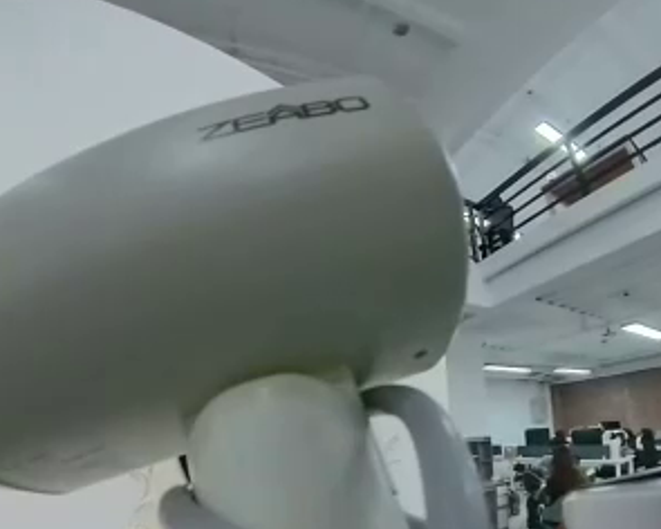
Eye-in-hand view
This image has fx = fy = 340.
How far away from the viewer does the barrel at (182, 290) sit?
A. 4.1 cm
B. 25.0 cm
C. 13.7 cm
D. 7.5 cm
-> D
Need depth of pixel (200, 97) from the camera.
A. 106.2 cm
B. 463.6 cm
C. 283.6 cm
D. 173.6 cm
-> A
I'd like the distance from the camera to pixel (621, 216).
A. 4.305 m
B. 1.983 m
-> B
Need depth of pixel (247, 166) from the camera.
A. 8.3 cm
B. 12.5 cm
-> A
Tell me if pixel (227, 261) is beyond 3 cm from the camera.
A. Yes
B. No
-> A
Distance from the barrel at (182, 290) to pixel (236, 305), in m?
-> 0.012 m.
